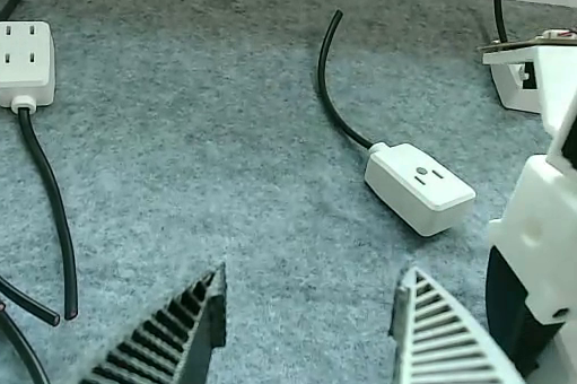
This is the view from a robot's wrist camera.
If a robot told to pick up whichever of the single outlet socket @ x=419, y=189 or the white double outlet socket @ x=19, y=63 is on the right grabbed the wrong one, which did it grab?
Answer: The white double outlet socket
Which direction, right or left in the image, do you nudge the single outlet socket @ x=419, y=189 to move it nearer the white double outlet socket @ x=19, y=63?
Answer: Left
